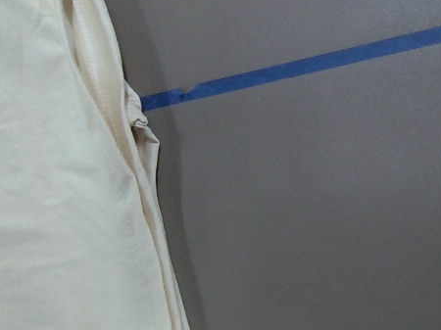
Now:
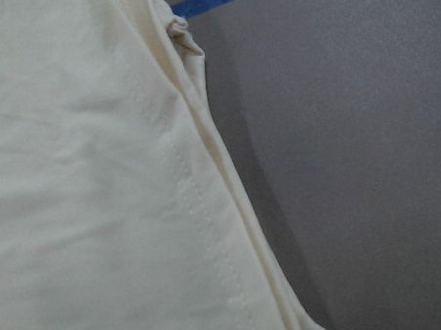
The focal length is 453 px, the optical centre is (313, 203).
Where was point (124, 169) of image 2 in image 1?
[90, 222]
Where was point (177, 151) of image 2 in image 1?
[127, 216]
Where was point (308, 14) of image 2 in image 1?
[236, 124]
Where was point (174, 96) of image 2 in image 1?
[130, 177]
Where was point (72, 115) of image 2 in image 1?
[60, 174]
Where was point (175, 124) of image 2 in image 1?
[128, 196]
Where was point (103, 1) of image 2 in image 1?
[92, 89]
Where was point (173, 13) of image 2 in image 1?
[142, 104]
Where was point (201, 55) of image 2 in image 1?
[156, 143]
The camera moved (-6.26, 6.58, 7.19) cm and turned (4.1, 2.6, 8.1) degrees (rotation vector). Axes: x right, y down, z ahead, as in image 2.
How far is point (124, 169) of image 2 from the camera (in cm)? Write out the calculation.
Same point in image 1: (90, 222)
Lens distortion: small
Corrected for the turn = (90, 222) rotated by (-4.1, -2.6, -8.1) degrees = (69, 289)
Shift in y = 289 - 169 = 120 px
Pixels from centre = 289 - 203 = 86 px
Depth = (focal length * move down - pixels from centre * move ahead) / shift = (453 * 6.58 - 86 * 7.19) / 120 = (2980.74 - 618.34) / 120 = 2362.4 / 120 = 19.7 cm
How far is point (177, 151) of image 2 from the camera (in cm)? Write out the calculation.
Same point in image 1: (127, 216)
Lens distortion: small
Corrected for the turn = (127, 216) rotated by (-4.1, -2.6, -8.1) degrees = (107, 277)
Shift in y = 277 - 151 = 126 px
Pixels from centre = 277 - 203 = 74 px
Depth = (focal length * move down - pixels from centre * move ahead) / shift = (453 * 6.58 - 74 * 7.19) / 126 = (2980.74 - 532.06) / 126 = 2448.68 / 126 = 19.4 cm
